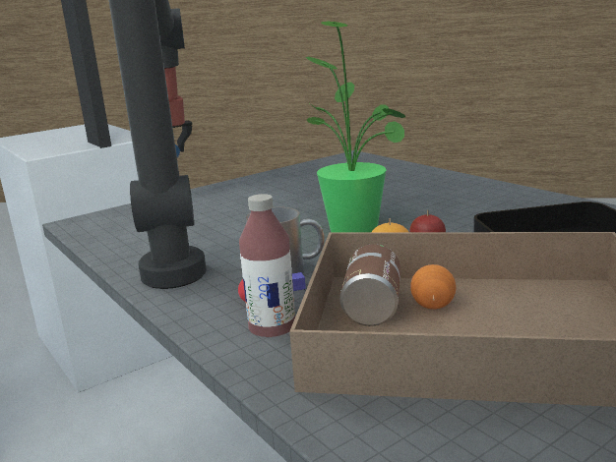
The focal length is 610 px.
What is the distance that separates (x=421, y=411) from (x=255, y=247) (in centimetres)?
27.3

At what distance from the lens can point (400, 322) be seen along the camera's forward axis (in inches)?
31.34

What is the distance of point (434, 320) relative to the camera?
79.5 centimetres

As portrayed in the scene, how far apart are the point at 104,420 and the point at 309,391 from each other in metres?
1.500

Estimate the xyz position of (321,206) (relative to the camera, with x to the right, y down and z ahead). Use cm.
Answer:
(2.8, -5.1, 129.2)

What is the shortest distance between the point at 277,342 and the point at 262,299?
58 mm

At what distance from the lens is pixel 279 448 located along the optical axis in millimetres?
616

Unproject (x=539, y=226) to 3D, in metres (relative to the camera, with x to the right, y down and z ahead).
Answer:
(0.402, -0.008, 1.066)

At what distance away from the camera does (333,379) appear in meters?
0.659

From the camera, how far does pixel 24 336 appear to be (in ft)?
8.261

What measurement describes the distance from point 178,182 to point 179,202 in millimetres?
34

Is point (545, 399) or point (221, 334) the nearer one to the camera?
point (545, 399)

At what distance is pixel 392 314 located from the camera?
77.8 centimetres

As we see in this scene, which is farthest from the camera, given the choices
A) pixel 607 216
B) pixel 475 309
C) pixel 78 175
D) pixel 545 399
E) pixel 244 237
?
pixel 78 175

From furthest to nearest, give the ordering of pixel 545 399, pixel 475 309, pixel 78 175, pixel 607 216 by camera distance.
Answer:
pixel 78 175 > pixel 607 216 > pixel 475 309 > pixel 545 399

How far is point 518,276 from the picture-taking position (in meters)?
0.893

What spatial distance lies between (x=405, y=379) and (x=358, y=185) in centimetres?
47.8

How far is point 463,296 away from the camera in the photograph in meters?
0.855

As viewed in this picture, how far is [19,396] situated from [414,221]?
1.699 meters

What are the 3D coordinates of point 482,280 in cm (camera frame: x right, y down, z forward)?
(25.6, 7.3, 89.8)

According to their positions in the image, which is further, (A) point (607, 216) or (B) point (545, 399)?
(A) point (607, 216)

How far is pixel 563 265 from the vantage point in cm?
87.6
